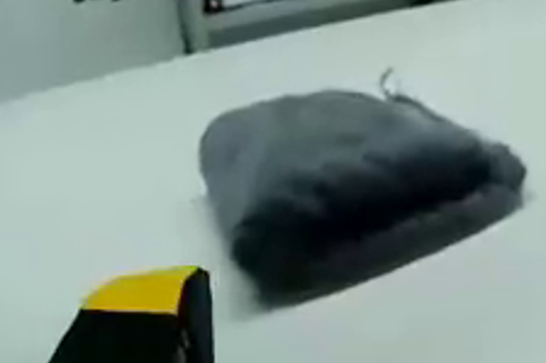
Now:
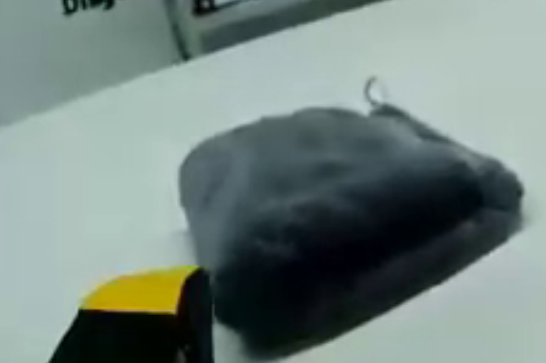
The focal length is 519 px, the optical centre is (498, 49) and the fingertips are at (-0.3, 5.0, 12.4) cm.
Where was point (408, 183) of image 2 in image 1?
[424, 154]
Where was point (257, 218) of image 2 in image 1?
[281, 174]
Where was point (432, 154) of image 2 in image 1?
[445, 133]
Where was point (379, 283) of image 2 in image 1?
[390, 242]
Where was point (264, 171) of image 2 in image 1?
[286, 138]
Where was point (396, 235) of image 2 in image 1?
[413, 196]
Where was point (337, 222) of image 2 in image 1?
[360, 180]
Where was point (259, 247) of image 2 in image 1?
[285, 196]
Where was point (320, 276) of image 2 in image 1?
[336, 233]
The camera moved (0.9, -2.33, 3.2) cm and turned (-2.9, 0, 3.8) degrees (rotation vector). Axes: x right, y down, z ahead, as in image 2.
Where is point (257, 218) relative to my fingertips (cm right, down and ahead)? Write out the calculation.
Same point in image 1: (281, 174)
Lens distortion: too large to triangulate
Depth ≈ 22.9 cm
Right of the camera ≈ -12.1 cm
Down from the camera ≈ 8.4 cm
From the fingertips = (right, down, depth) − fingertips = (-12.1, 8.4, 22.9) − (-0.3, 5.0, 12.4) = (-11.8, 3.4, 10.5) cm
Between the fingers? no
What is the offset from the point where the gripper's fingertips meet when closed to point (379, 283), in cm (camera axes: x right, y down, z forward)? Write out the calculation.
Same point in image 1: (390, 242)
Lens distortion: too large to triangulate
Depth ≈ 24.3 cm
Right of the camera ≈ -6.2 cm
Down from the camera ≈ 12.1 cm
From the fingertips = (right, down, depth) − fingertips = (-6.2, 12.1, 24.3) − (-0.3, 5.0, 12.4) = (-5.9, 7.1, 11.9) cm
Between the fingers? no
